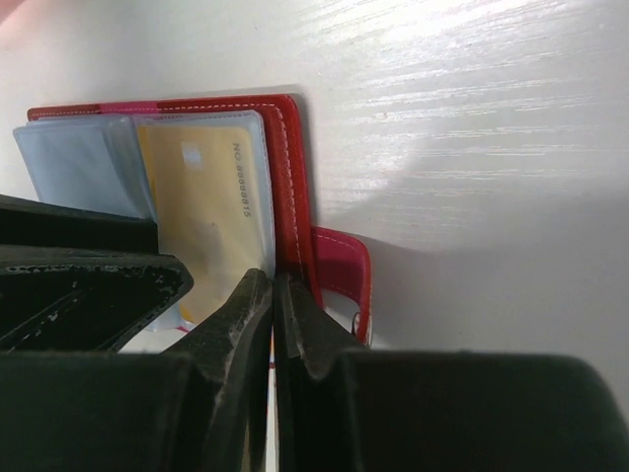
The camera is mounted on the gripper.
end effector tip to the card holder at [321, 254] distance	2.1 cm
